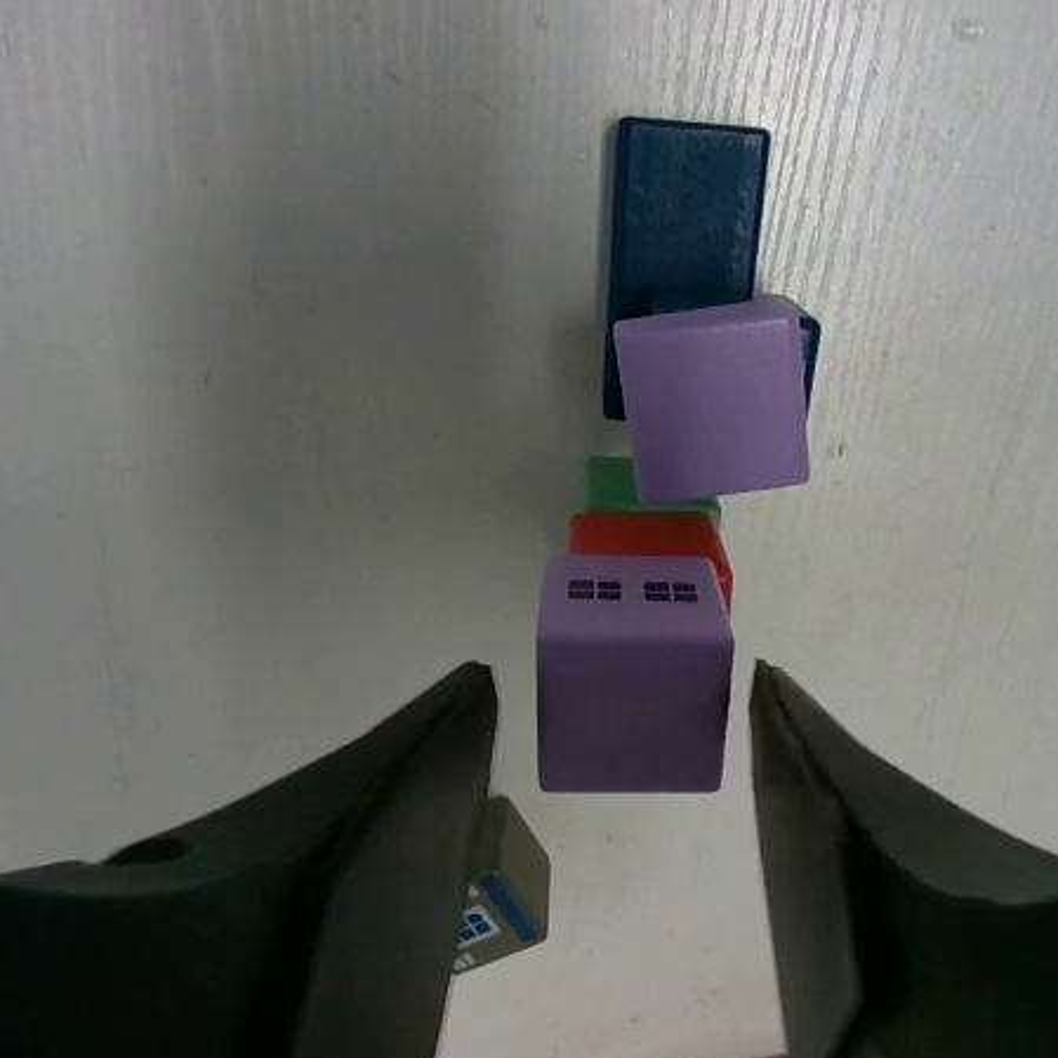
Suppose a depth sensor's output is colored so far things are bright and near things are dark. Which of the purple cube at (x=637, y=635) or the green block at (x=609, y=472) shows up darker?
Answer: the purple cube
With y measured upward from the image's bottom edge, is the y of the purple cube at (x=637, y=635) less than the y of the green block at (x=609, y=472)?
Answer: yes
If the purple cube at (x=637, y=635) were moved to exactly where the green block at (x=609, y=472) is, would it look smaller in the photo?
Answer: yes
